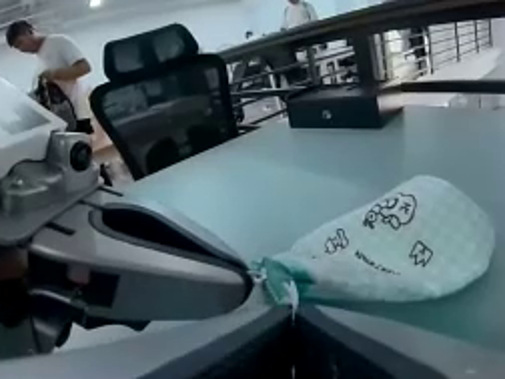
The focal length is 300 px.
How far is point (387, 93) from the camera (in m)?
0.625
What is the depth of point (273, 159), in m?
0.583
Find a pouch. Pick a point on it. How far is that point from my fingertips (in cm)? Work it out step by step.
Where the fingertips would meet: at (274, 296), depth ≈ 10.7 cm
Pouch: at (397, 235), depth ≈ 24.3 cm
Ahead = object depth - fingertip depth = 24.3 - 10.7 = 13.6 cm
Right of the fingertips ≈ 9.5 cm
Down from the fingertips ≈ 1.5 cm
Distance = √(ahead² + right² + down²) = √(13.6² + 9.5² + 1.5²) = 16.7 cm
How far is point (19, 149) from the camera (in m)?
0.120
